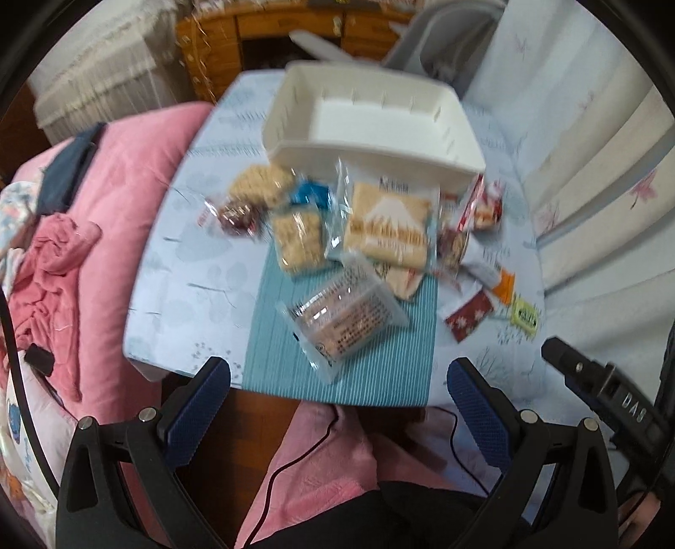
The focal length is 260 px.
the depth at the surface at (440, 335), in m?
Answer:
0.324 m.
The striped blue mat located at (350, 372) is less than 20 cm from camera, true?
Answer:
No.
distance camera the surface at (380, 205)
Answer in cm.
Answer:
Approximately 31.2 cm.
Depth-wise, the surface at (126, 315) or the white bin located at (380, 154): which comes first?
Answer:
Closer: the white bin located at (380, 154)
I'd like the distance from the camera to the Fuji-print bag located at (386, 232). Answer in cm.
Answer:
The Fuji-print bag located at (386, 232) sits about 31.0 cm away.
